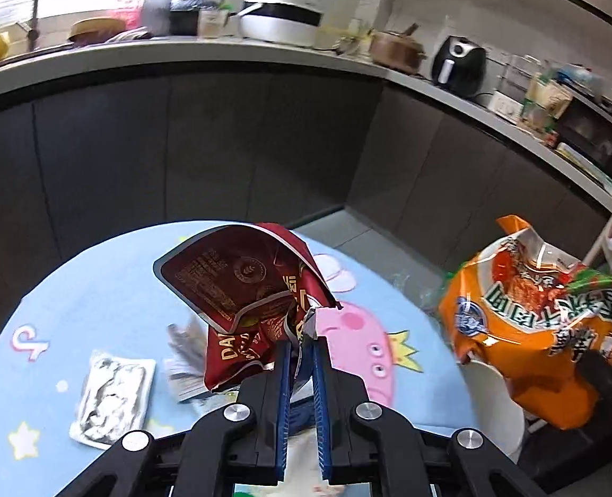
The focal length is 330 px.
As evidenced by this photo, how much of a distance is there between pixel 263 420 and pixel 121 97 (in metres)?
0.772

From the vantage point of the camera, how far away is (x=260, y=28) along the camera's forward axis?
0.998 m

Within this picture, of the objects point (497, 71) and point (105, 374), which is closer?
point (105, 374)

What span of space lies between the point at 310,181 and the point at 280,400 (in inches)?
52.91

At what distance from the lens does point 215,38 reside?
2.608 feet

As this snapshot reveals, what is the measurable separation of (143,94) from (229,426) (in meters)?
0.791

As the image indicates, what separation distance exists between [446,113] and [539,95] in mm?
446

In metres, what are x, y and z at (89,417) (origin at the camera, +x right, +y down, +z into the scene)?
(-0.189, 0.143, 0.208)

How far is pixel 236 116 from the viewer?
35.06 inches

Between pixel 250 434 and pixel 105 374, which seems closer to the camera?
pixel 250 434

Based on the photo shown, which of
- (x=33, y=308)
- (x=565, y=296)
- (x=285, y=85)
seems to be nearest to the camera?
(x=565, y=296)

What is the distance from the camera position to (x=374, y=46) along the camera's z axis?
134.4 centimetres

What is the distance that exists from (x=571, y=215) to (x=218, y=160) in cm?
131.2

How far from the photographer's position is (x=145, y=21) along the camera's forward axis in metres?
0.765

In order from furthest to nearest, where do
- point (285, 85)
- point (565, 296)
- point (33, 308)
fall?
point (285, 85) > point (33, 308) > point (565, 296)

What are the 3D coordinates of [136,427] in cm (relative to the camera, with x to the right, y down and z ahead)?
(-14.5, 15.0, 21.8)

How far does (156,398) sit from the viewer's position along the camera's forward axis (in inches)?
10.07

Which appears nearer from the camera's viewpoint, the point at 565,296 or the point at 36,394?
the point at 565,296

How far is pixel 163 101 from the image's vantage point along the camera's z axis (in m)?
0.690

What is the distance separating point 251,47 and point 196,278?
868mm

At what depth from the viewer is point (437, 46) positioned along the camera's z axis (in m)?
1.467

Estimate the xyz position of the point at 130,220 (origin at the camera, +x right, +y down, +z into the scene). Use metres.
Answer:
(-0.486, -0.084, 0.810)

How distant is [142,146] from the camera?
718 millimetres
